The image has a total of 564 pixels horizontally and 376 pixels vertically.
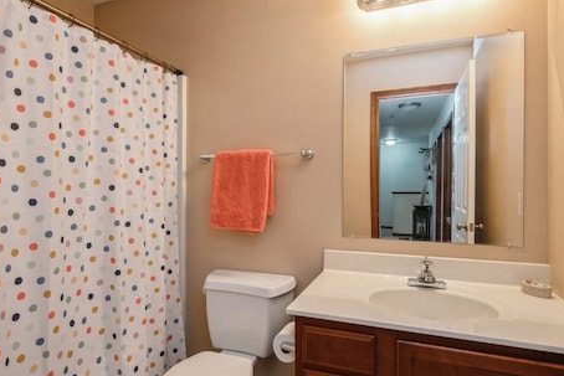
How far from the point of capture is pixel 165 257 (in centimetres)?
180

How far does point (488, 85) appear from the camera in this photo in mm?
1327

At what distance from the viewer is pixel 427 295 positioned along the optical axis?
4.15 ft

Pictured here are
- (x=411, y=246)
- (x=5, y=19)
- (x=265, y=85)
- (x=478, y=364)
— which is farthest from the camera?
(x=265, y=85)

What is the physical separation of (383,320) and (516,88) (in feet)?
3.65

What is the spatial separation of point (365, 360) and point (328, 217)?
72 centimetres

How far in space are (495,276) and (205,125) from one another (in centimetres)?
163

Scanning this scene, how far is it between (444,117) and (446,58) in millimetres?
260

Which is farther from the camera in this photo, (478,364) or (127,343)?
(127,343)

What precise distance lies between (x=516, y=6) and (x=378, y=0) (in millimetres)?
566

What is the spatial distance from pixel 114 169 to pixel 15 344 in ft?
2.39

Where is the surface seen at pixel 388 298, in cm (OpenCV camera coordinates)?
(44, 45, 128)

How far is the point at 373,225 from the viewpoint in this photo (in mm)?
1513

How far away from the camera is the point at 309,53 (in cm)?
161

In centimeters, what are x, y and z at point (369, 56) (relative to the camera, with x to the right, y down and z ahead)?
(43, -64, 150)

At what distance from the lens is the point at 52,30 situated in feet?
3.93

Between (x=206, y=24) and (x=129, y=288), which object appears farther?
(x=206, y=24)

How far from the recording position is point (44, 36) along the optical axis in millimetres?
1175

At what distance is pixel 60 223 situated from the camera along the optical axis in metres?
1.25

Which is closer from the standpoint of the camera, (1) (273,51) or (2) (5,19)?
(2) (5,19)

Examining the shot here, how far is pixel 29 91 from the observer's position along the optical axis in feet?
3.71

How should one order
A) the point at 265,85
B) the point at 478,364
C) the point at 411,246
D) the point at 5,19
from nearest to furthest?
the point at 478,364 < the point at 5,19 < the point at 411,246 < the point at 265,85

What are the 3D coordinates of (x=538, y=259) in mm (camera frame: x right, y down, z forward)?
(1049, 293, 1259)
